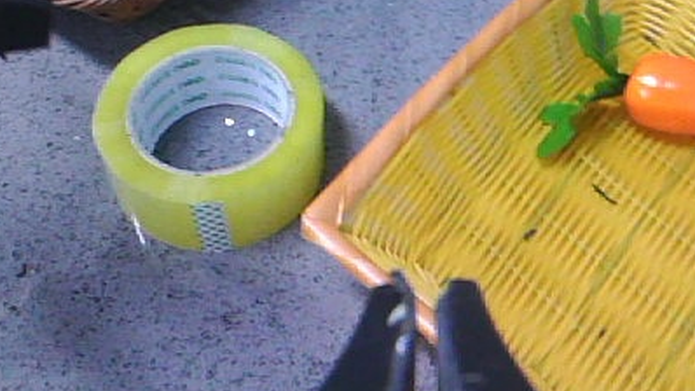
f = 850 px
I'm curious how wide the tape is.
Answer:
107 mm
